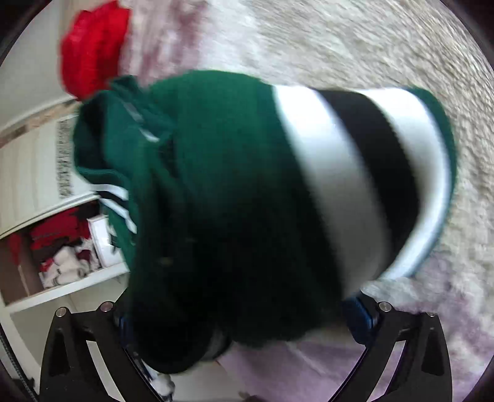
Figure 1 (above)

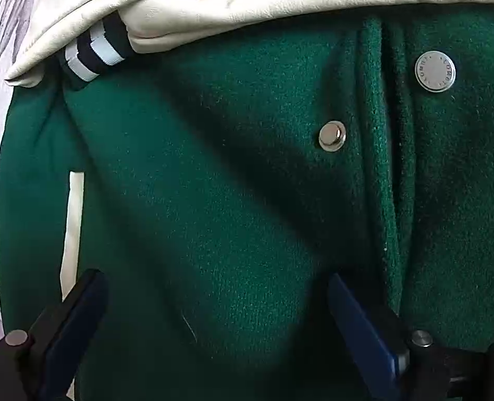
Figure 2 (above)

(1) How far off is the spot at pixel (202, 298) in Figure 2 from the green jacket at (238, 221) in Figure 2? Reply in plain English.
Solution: Just about 0.04 meters.
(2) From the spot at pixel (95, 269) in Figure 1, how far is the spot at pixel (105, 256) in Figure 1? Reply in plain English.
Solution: Best guess: 0.18 meters.
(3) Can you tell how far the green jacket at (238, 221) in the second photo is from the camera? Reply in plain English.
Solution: Looks like 0.13 meters.
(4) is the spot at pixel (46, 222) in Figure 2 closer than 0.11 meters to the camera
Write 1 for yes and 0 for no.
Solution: 0
